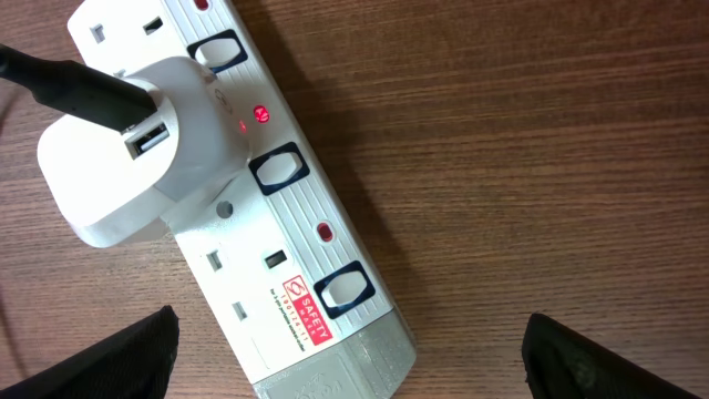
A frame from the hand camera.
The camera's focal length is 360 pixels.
- Tell me how far into the scene pixel (450,34) sits, measured from the camera. Answer in centimetres. Round it. Write numbers in words.
- fifteen centimetres
- Measured from the camera, is the white plug adapter at (126,166) farther than pixel (400,247)? Return a boolean.
- false
- Estimate depth: the red lamp at (263,113). Answer in centimetres. Round it. Write numbers in words.
- fourteen centimetres
- Is pixel (185,81) farther from the camera than pixel (293,364)? Return a boolean.
- false
- Roughly how far is the red lamp at (263,113) from pixel (135,82) in the actual scene in centimetres? Round it. Write numbers in words.
- five centimetres
- nearer the camera? pixel (493,85) or pixel (135,82)
- pixel (135,82)
- Report the depth value at pixel (321,82). Answer in centimetres. Round it. Write numbers in words.
- sixteen centimetres
- Please estimate how far the white plug adapter at (126,166) lies from pixel (450,34). Answer in centimetres. Round it. Write numbers in words.
- thirteen centimetres
